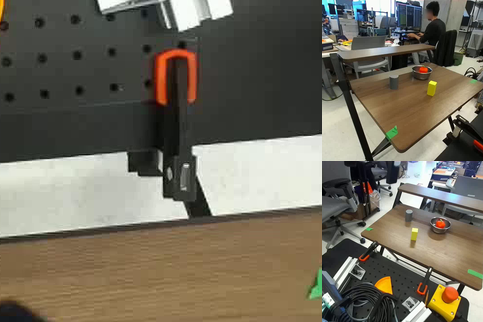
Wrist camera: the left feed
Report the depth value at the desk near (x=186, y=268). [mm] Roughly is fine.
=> about 610 millimeters
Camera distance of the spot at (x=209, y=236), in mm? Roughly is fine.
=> about 608 millimeters
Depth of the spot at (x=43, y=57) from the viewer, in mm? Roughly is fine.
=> about 503 millimeters
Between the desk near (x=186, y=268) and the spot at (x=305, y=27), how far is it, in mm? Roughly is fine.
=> about 215 millimeters
